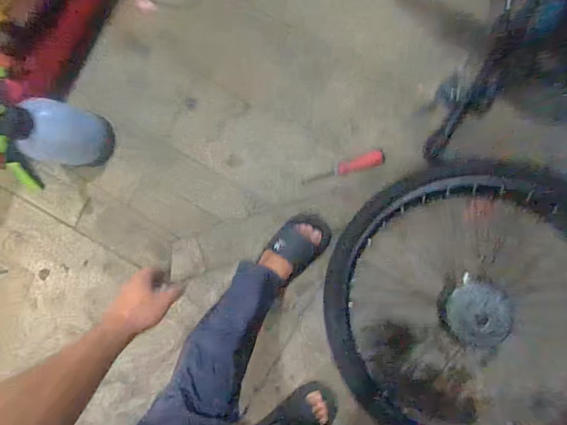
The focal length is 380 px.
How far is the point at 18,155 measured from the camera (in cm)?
77.4

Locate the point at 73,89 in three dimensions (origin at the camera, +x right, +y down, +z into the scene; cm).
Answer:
(-54.2, -31.9, 97.1)

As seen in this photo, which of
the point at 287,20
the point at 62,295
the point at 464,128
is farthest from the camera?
the point at 62,295

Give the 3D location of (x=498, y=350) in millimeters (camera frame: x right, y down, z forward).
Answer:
(466, 299, 823)

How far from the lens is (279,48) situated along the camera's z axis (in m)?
0.903

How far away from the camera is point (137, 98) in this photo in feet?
3.192

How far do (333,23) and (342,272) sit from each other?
1.949ft

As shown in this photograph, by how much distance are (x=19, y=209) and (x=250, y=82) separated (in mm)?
713

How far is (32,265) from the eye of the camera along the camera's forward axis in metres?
1.024

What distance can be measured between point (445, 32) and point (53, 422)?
952mm

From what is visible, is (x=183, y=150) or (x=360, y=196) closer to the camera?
(x=360, y=196)

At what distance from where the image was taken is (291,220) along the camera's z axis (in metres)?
0.933

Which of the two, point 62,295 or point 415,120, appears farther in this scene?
point 62,295

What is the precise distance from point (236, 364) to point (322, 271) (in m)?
0.368

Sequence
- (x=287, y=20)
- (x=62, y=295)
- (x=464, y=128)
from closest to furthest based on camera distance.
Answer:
1. (x=464, y=128)
2. (x=287, y=20)
3. (x=62, y=295)

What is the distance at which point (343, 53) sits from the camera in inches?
34.85

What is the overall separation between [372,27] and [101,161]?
0.757 meters

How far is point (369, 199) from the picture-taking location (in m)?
0.867

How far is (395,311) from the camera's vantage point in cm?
93.4

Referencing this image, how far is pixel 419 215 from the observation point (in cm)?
85.2

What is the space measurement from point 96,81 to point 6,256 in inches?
21.14

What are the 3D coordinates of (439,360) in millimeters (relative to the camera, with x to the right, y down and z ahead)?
(363, 343, 885)

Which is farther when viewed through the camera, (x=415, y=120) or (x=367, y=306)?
(x=367, y=306)
